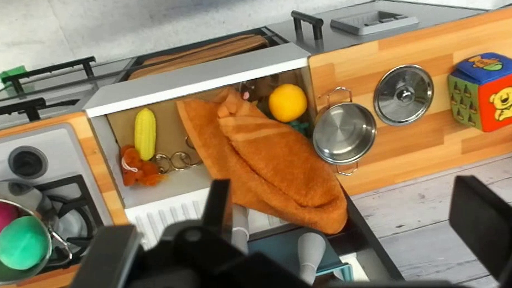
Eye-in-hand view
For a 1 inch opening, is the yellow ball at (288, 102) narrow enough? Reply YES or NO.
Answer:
NO.
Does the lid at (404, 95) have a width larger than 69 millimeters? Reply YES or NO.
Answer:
YES.
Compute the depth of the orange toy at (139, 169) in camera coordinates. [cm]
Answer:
Approx. 62.6 centimeters.
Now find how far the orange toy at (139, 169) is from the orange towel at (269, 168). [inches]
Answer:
Approx. 8.2 inches.
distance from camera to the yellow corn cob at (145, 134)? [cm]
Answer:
Approx. 62.2 centimeters.
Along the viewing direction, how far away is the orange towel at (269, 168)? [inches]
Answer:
Approx. 22.6 inches.
